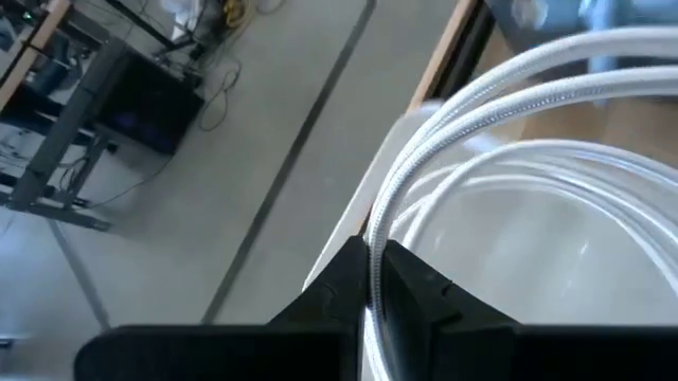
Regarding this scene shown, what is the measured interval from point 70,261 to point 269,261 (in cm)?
201.9

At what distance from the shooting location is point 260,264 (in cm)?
151.1

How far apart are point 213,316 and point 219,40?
2079 mm

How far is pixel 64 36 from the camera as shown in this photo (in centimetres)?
234.5

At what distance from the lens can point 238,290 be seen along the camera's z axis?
1517 mm

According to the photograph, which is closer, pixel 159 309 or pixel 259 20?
pixel 159 309

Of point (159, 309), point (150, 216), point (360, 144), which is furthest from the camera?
point (150, 216)

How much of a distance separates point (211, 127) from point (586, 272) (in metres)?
2.28

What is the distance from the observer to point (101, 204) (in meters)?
2.62

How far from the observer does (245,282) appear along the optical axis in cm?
151.8

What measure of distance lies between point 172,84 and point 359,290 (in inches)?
101.52

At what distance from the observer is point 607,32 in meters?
0.09

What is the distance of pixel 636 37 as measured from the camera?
9.1cm

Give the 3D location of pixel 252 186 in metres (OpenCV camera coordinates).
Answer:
(-0.454, -0.036, 1.745)

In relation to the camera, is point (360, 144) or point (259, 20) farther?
point (259, 20)

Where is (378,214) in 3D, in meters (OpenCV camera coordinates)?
(0.011, 0.006, 0.105)

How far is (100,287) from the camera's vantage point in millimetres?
2172
